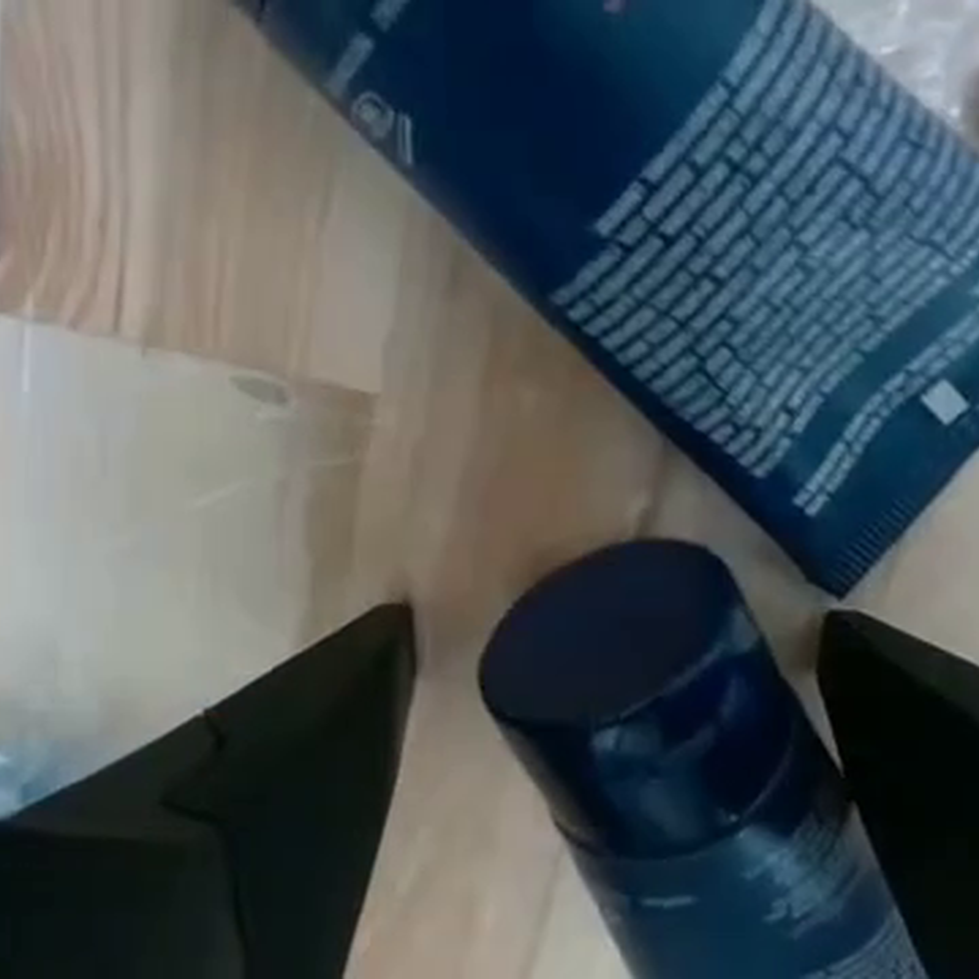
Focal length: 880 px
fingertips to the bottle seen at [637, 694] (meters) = 0.026
